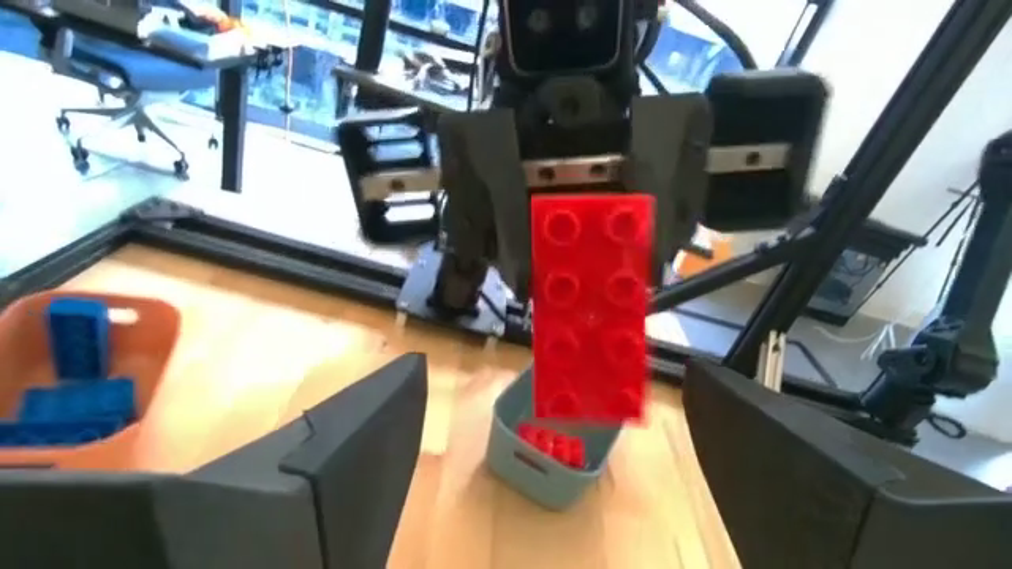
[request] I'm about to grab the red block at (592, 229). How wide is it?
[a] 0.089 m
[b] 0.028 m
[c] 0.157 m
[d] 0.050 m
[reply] b
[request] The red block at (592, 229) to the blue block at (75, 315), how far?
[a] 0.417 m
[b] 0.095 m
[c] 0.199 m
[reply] a
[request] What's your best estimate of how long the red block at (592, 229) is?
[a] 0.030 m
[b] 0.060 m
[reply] b
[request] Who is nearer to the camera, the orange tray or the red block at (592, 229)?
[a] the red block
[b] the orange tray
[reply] a
